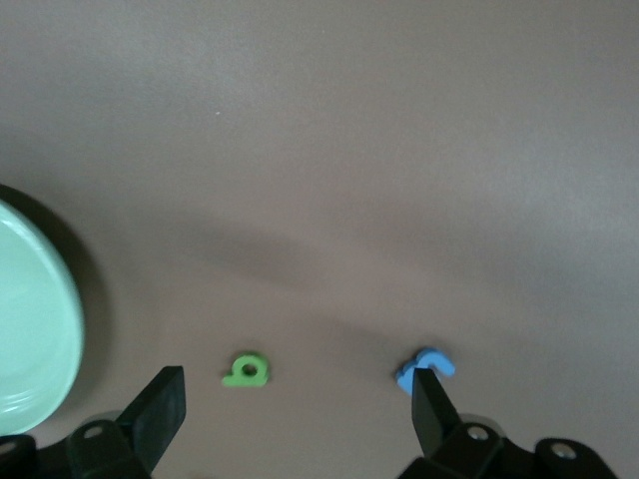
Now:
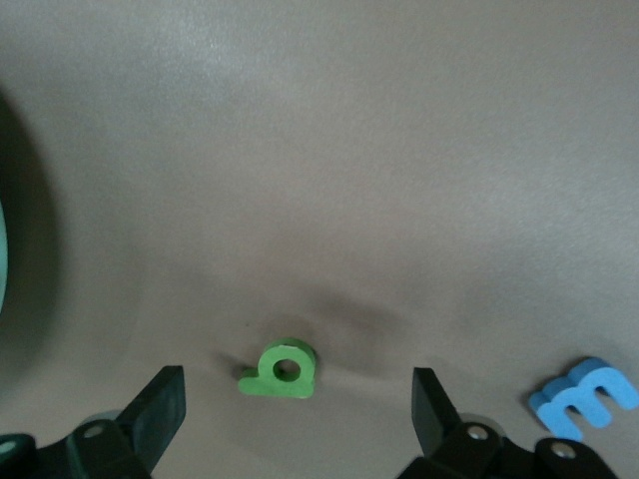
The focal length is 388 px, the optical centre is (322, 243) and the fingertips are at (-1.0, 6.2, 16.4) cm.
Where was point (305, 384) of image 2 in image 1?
[261, 377]
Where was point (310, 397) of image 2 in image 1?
[264, 385]
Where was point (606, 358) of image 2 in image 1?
[435, 346]
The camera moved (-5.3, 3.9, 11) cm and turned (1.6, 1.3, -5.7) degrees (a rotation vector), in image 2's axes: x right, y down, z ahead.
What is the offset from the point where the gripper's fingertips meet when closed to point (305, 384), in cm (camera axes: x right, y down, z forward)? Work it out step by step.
Match in image 1: (261, 377)
Lens distortion: small
With the camera's turn undone = (261, 377) rotated by (-1.6, -1.3, 5.7) degrees = (238, 383)
Parallax in x = 238 − 305 = -67 px
Pixels from centre = 238 − 322 = -84 px
Depth = (focal length × move right − pixels from centre × move ahead) / parallax = (388 × (-5.3) − (-84) × 11) / (-67) = (-2056.4 − (-924)) / (-67) = -1132.4 / (-67) = 16.9 cm
Right of the camera = (x − centre x) × depth / focal length = (305 − 322) × 16.9 / 388 = -0.7 cm
Down from the camera = (y − centre y) × depth / focal length = (384 − 243) × 16.9 / 388 = 6.1 cm
Offset = (right, down, depth) − fingertips = (-0.7, 6.1, 16.9) − (-1.0, 6.2, 16.4) = (0.3, -0.1, 0.5) cm
Between the fingers? maybe
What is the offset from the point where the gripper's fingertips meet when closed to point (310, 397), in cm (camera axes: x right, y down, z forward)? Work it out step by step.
Match in image 1: (264, 385)
Lens distortion: small
With the camera's turn undone = (264, 385) rotated by (-1.6, -1.3, 5.7) degrees = (240, 391)
Parallax in x = 240 − 310 = -70 px
Pixels from centre = 240 − 322 = -82 px
Depth = (focal length × move right − pixels from centre × move ahead) / parallax = (388 × (-5.3) − (-82) × 11) / (-70) = (-2056.4 − (-902)) / (-70) = -1154.4 / (-70) = 16.5 cm
Right of the camera = (x − centre x) × depth / focal length = (310 − 322) × 16.5 / 388 = -0.5 cm
Down from the camera = (y − centre y) × depth / focal length = (397 − 243) × 16.5 / 388 = 6.5 cm
Offset = (right, down, depth) − fingertips = (-0.5, 6.5, 16.5) − (-1.0, 6.2, 16.4) = (0.5, 0.3, 0.1) cm
Between the fingers? yes
